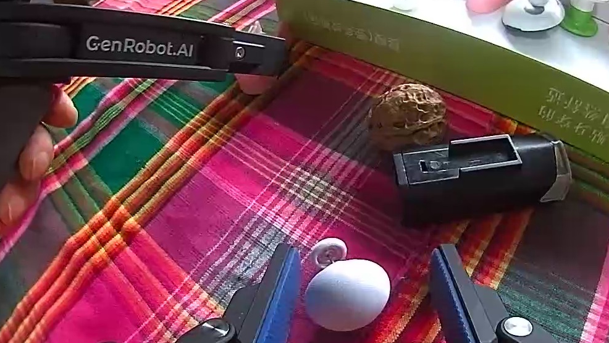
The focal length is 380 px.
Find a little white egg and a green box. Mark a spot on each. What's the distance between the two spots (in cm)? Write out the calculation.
Little white egg: pixel (348, 293), depth ≈ 10.0 cm
Green box: pixel (488, 67), depth ≈ 15.4 cm
Difference across the image ≈ 9.6 cm
Depth difference = 15.4 - 10.0 = 5.4 cm
Straight-line distance = √(difference across the image² + depth difference²) = √(9.6² + 5.4²) = 11.0 cm
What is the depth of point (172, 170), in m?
0.158
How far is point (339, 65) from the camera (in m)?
0.196
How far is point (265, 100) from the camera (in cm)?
18.4
